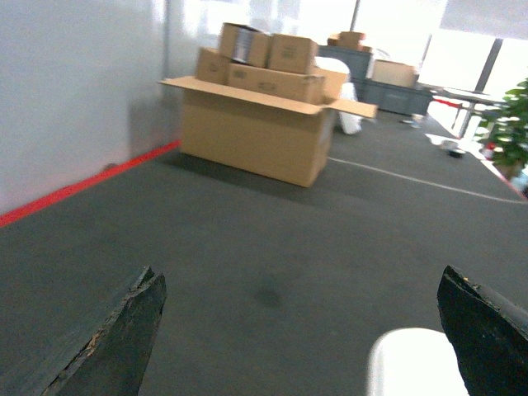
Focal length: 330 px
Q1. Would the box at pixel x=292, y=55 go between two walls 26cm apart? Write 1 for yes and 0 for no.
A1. 1

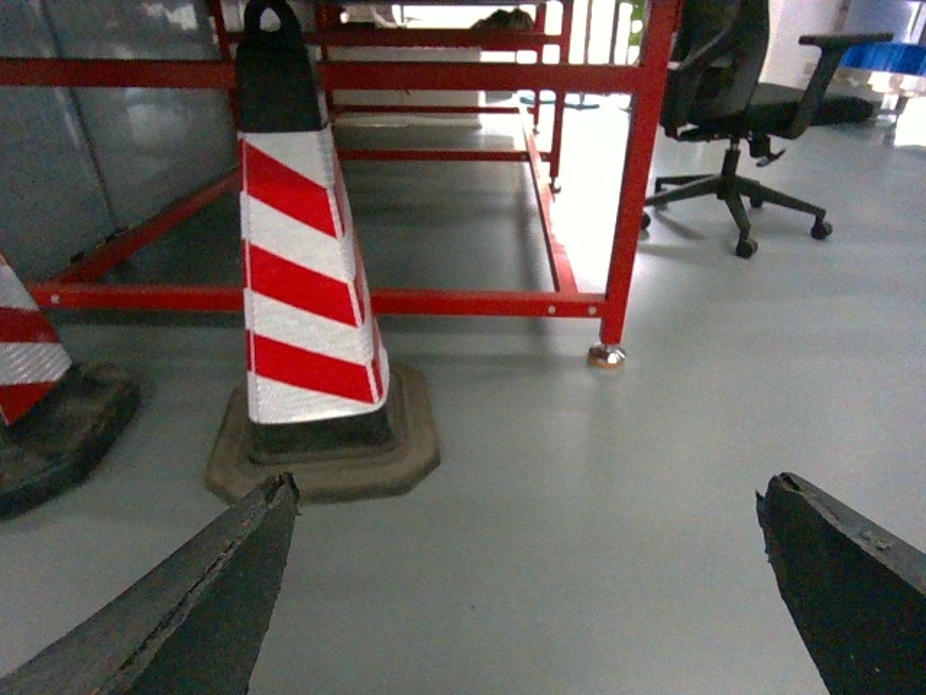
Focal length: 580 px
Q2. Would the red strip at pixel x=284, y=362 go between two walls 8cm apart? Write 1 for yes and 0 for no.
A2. 1

